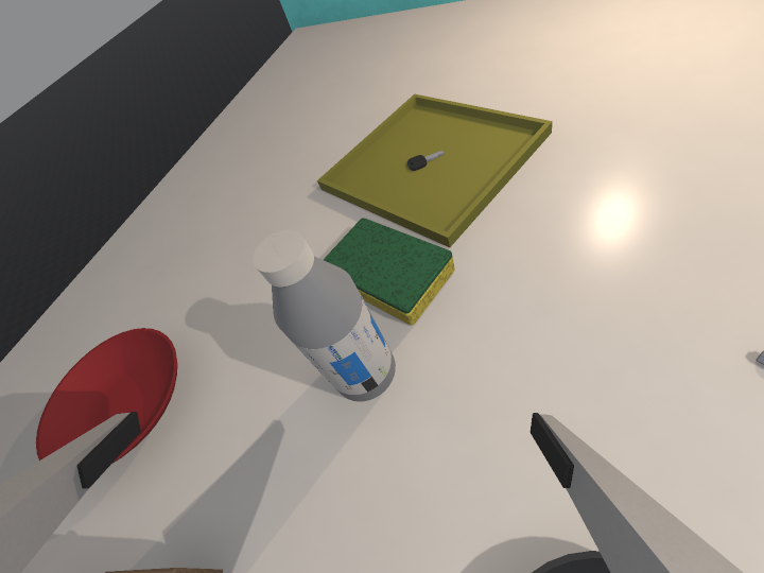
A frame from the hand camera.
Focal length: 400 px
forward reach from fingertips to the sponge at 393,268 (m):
0.249
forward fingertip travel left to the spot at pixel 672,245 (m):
0.222
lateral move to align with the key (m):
0.066 right
